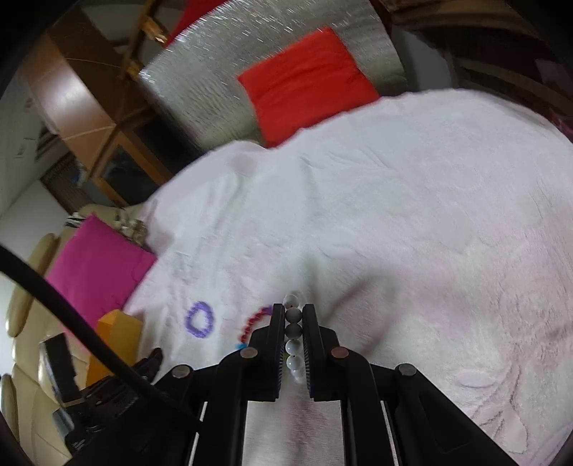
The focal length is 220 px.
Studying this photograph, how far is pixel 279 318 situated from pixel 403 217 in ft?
0.509

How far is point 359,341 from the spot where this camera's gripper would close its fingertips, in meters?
0.062

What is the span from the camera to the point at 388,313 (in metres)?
0.151

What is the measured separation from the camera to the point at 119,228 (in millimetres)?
614

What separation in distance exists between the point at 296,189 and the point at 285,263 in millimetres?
145

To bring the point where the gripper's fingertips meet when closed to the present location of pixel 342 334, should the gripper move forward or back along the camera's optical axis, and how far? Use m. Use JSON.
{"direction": "forward", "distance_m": 0.031}

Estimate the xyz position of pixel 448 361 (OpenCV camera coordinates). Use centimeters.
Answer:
(10.8, 7.4, 10.7)

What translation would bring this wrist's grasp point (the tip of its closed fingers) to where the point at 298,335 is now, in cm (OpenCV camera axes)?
(0.4, 1.3, -0.5)

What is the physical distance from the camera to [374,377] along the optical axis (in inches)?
2.46

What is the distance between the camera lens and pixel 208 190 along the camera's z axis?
1.633ft

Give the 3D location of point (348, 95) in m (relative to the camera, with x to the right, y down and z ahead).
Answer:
(0.173, -0.463, 0.516)

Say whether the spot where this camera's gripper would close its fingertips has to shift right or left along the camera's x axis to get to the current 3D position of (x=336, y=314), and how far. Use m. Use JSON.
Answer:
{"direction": "right", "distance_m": 0.037}

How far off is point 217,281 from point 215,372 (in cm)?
23.5

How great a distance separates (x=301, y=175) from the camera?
351 mm

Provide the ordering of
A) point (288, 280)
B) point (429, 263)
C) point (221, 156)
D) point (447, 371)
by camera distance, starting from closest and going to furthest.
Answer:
point (447, 371)
point (429, 263)
point (288, 280)
point (221, 156)

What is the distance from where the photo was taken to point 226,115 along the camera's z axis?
31.52 inches

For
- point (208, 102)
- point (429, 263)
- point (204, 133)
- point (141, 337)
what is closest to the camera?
point (429, 263)

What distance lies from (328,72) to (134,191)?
3.230 ft

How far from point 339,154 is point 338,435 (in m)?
0.368

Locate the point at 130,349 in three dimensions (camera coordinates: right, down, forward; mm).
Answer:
(-282, 171, 286)

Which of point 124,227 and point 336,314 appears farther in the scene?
point 124,227

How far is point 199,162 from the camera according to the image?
61.9cm

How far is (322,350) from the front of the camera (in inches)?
3.26

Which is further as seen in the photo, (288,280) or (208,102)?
(208,102)

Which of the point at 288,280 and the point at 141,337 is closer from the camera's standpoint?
the point at 288,280

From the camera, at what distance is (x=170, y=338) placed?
0.275m

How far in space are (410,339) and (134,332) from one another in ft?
1.369
